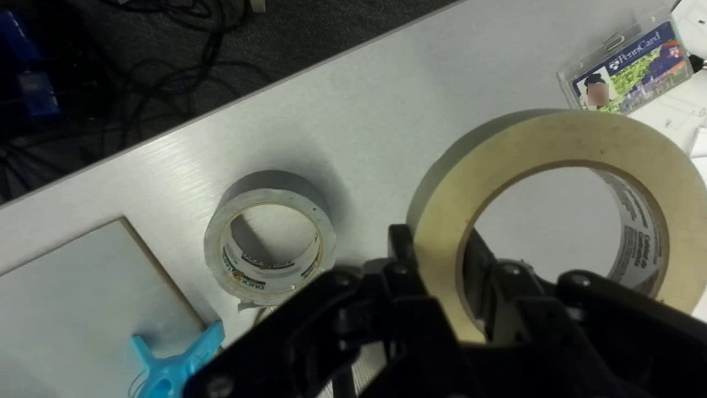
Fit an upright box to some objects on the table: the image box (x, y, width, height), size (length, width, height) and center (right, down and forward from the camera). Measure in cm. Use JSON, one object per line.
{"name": "ID card", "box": [571, 22, 121, 92], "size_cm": [8.6, 5.1, 2.0], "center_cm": [23.4, -10.4, 34.6]}

